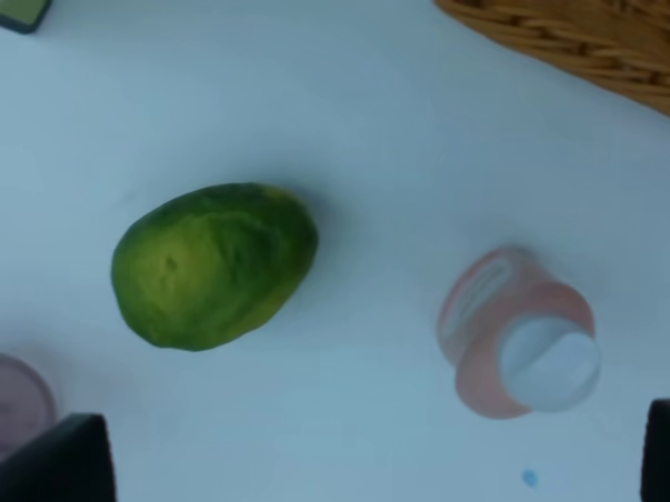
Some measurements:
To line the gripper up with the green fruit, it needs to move 2.2 inches left.
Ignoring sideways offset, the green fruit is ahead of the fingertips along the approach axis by 5.1 inches.
